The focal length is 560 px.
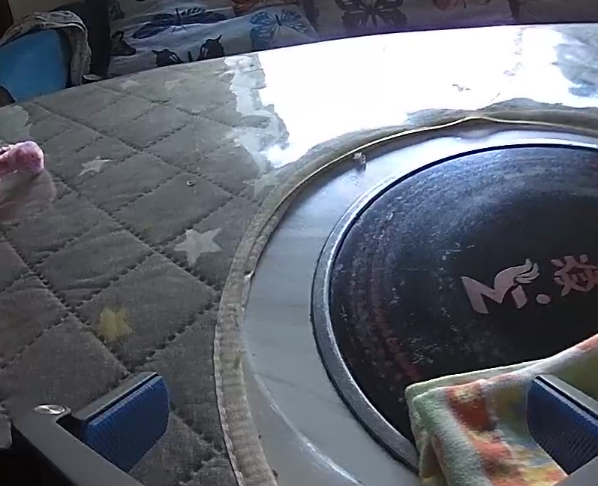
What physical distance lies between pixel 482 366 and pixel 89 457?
0.499 feet

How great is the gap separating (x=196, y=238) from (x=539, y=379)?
190 mm

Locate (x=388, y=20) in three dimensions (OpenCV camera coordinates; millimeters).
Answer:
(253, -652, 1526)

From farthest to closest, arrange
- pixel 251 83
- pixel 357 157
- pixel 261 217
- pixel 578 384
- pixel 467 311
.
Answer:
pixel 251 83, pixel 357 157, pixel 261 217, pixel 467 311, pixel 578 384

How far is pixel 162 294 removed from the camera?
247 millimetres

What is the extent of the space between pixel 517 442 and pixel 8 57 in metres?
1.45

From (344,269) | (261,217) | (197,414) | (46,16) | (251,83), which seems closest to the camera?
(197,414)

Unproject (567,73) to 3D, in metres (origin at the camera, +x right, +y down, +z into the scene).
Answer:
(0.205, -0.132, 0.380)

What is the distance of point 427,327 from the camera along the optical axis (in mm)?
213

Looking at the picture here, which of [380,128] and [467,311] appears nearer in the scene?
[467,311]

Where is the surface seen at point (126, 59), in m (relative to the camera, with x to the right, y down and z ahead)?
(-0.490, -0.508, 1.448)

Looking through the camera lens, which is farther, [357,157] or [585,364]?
[357,157]

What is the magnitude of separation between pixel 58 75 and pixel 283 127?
4.171 feet

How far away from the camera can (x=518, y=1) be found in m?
1.53

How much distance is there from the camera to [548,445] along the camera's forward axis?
117 mm

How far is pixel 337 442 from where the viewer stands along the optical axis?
0.18 m

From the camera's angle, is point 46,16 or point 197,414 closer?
point 197,414

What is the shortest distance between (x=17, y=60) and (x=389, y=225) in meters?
1.30

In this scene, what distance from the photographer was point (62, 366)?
0.22m

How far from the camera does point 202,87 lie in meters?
0.44

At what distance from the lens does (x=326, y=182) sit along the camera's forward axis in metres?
0.30

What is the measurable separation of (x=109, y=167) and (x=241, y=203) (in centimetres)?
11.8

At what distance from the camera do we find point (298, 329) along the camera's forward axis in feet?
0.73
